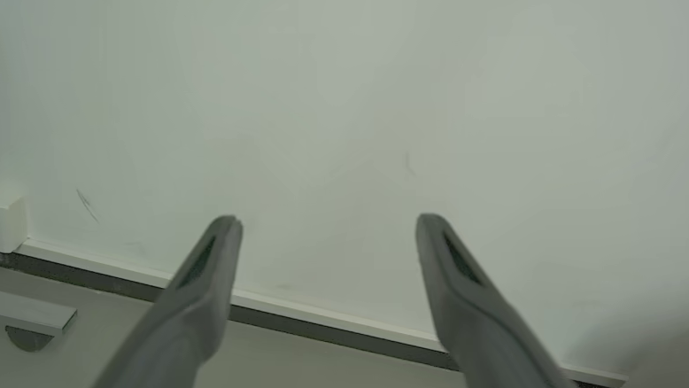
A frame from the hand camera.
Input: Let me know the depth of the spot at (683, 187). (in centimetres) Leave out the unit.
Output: 63.0
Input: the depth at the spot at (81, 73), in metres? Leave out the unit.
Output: 0.566
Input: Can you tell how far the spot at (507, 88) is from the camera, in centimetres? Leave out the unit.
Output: 56.9
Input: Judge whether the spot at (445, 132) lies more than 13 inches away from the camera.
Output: yep
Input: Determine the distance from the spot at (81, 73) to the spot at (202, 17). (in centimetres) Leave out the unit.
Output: 19.3
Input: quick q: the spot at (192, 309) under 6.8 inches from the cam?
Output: yep
